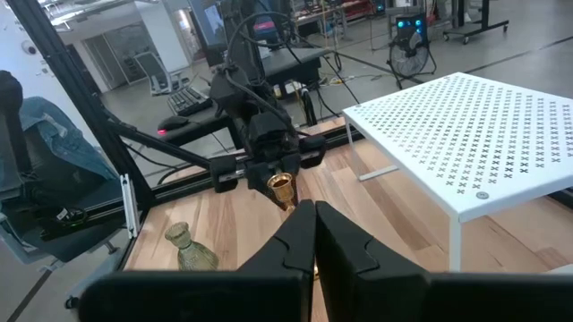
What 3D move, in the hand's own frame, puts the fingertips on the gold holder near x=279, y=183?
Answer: 0.9 in to the left, then 4.6 in down, then 11.0 in forward
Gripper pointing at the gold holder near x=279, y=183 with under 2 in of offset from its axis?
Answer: nope
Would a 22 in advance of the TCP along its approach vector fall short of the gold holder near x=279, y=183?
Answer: nope
